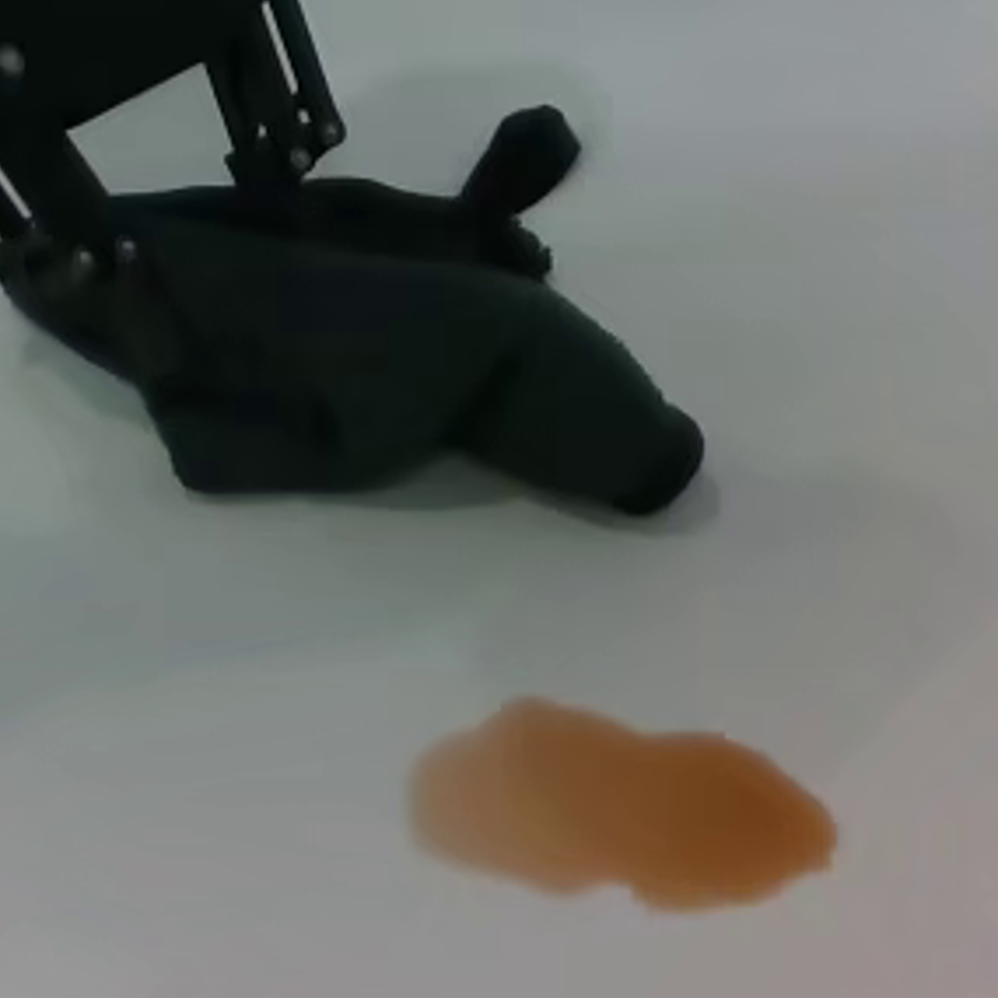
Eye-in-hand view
Someone wants to drag the rag to the stains. Do they drag it right or left in the picture?
right
In screen terms, is the stains up or down from the rag?
down
